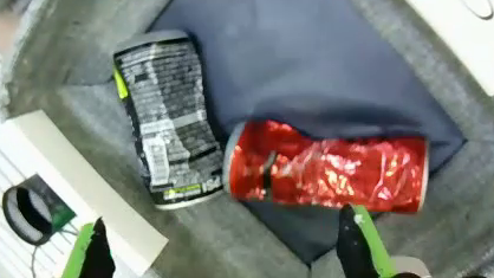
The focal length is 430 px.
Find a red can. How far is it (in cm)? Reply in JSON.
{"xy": [279, 165], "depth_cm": 27.3}
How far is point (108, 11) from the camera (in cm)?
28.8
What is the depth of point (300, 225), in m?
0.315
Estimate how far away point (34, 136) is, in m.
0.268
